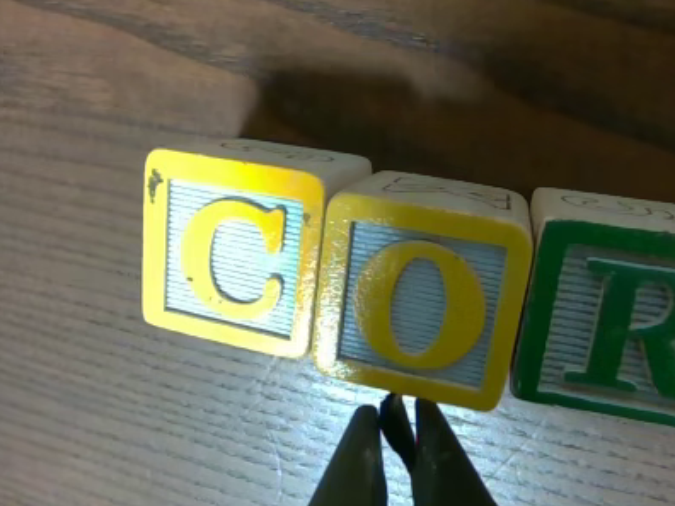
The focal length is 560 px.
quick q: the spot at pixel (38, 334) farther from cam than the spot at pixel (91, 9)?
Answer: Yes
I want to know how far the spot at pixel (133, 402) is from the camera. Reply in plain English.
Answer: Along the camera's viewing axis, the spot at pixel (133, 402) is 14.0 cm out.
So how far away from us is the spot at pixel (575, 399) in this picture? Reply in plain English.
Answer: By my estimate, the spot at pixel (575, 399) is 7.6 cm from the camera.
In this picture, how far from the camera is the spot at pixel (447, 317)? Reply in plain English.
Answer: The camera sees the spot at pixel (447, 317) at a depth of 7.9 cm.
